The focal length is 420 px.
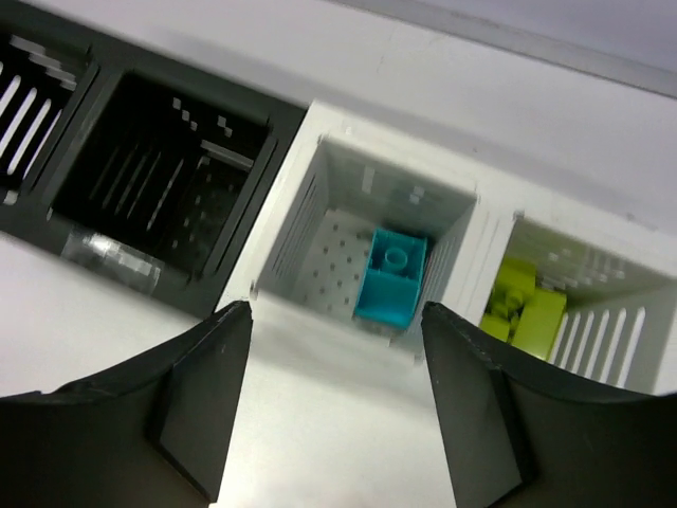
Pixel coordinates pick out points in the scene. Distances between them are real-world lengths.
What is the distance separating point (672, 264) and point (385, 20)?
0.277 meters

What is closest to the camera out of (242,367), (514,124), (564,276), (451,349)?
(451,349)

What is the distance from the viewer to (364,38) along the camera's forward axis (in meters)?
0.338

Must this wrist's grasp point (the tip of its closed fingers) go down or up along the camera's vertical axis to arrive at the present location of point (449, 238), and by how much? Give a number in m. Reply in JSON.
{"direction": "up", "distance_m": 0.028}

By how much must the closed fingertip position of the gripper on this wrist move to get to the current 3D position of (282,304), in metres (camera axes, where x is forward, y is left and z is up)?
(0.023, 0.021, -0.001)

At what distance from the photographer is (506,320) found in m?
0.233

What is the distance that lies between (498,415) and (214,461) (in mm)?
74

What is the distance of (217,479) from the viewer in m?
0.111

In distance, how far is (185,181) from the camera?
287 millimetres

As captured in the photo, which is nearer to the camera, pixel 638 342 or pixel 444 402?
pixel 444 402

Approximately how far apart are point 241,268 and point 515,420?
0.127 m

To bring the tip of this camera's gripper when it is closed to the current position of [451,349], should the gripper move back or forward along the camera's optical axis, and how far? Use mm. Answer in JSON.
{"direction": "back", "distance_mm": 39}

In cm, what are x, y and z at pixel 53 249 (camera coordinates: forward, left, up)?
(17.8, 12.1, 0.1)

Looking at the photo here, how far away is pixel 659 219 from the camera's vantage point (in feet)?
1.015

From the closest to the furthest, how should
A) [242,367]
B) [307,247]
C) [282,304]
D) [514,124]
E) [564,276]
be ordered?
[242,367] < [282,304] < [564,276] < [307,247] < [514,124]

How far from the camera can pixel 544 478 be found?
0.063 m

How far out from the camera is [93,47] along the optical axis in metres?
0.194

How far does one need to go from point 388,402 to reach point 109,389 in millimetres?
242

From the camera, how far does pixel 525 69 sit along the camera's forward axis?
333 mm

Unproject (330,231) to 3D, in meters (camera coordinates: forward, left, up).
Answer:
(0.284, 0.003, 0.014)

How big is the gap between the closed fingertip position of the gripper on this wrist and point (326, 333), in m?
0.024

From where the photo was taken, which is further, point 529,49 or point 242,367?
point 529,49

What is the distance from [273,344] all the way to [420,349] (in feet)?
0.197

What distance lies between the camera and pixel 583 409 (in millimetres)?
51

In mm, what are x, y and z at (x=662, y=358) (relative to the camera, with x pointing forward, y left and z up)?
(168, -134, -43)

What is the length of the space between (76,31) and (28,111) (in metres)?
0.088

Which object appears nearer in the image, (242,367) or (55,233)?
(242,367)
